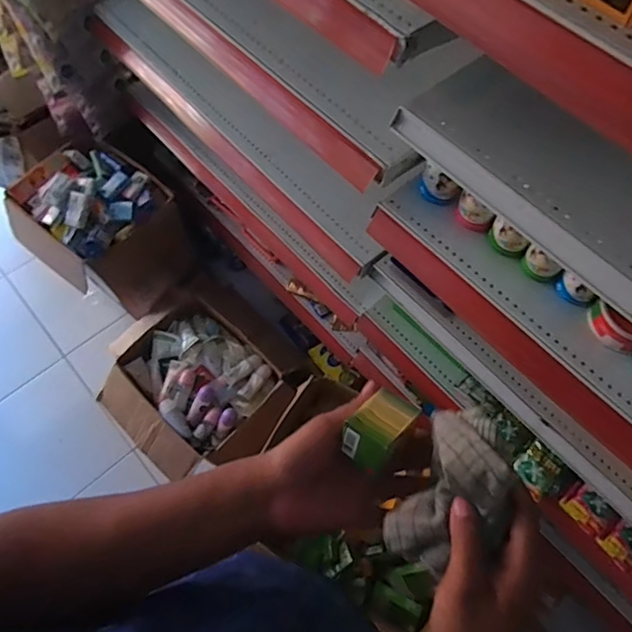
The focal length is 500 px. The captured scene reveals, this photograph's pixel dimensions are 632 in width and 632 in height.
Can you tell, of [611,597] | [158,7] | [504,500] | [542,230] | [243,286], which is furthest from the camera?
[243,286]

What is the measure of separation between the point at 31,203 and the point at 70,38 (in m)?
0.406

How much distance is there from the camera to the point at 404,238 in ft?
2.209

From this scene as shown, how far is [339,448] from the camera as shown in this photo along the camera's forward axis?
439mm

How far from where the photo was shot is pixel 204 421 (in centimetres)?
126.6

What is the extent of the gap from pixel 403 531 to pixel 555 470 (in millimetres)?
544

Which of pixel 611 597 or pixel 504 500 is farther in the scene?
pixel 611 597

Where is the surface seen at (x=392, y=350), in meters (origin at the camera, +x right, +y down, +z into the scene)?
(0.161, 0.071, 1.048)

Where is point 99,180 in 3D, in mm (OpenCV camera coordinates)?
(-535, -339, 1282)

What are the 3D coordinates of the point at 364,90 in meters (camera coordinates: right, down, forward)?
(0.063, -0.287, 0.630)

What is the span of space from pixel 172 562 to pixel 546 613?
1.188 metres

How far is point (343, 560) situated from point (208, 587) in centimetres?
56.4

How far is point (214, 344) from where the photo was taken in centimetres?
136.1

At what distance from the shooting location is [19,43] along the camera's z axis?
3.841ft

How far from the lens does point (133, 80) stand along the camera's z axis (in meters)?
1.277

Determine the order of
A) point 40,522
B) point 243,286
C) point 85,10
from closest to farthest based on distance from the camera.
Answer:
point 40,522
point 85,10
point 243,286

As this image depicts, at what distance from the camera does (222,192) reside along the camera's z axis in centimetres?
132.2

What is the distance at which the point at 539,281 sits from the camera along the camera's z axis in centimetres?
60.7

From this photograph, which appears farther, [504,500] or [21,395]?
[21,395]

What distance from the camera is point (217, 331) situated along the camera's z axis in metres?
1.384

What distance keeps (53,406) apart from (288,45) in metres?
1.403

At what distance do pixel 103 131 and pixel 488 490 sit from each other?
52.32 inches

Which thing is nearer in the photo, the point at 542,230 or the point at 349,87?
the point at 542,230
